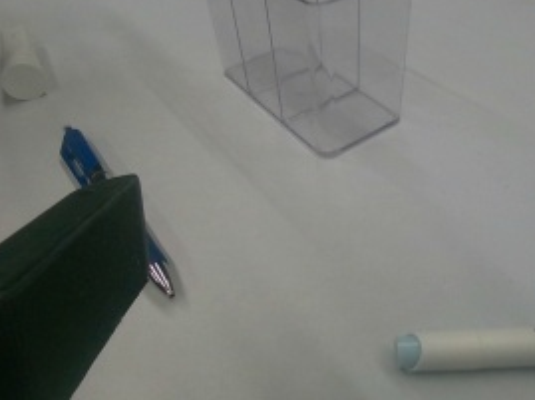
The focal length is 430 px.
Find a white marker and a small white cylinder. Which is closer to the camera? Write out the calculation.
White marker: pixel (516, 347), depth: about 14.5 cm
Small white cylinder: pixel (26, 66), depth: about 29.3 cm
Comparison: 14.5 < 29.3
Closer to the camera: white marker
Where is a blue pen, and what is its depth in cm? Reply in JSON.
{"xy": [82, 162], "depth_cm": 23.6}
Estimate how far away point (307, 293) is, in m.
0.18
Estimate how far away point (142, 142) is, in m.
0.26
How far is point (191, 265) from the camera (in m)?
0.19
